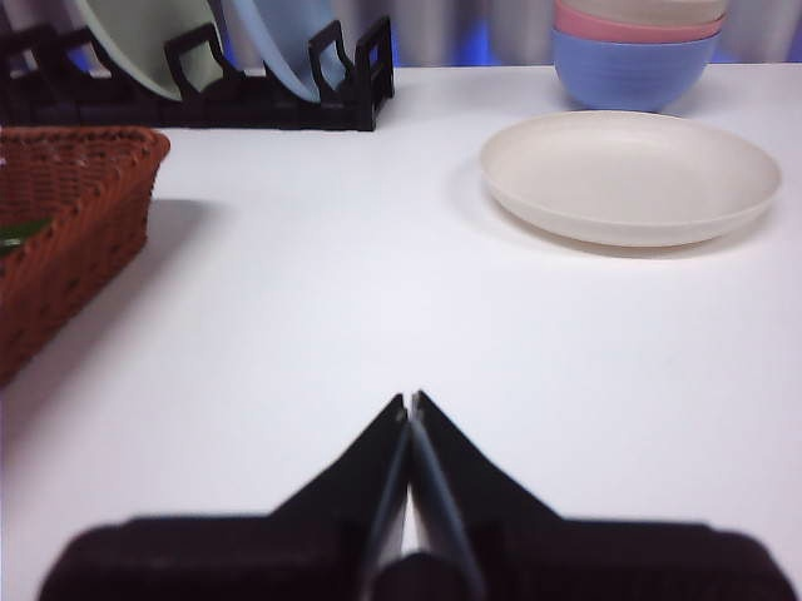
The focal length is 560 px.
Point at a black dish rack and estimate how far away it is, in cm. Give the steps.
Pixel: (52, 94)
Edges: (196, 29), (196, 127)
Span in the image = 127 - 29 = 98 px
Physical span ≈ 10.4 cm
Distance from the camera = focal length * physical span / span in the image = 560 * 10.4 / 98 = 59.4 cm
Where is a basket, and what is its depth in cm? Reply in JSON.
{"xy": [63, 274], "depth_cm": 29.8}
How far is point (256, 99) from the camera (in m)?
0.601
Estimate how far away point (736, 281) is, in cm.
32.5
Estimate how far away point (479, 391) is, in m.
0.265
